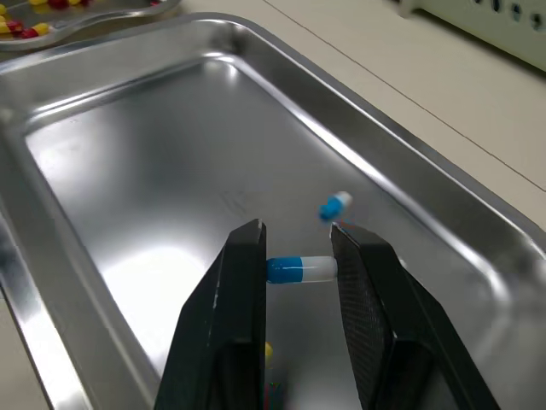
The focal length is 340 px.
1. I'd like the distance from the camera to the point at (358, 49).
~32 cm
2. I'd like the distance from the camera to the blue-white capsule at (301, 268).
~9 cm
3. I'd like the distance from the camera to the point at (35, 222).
~17 cm
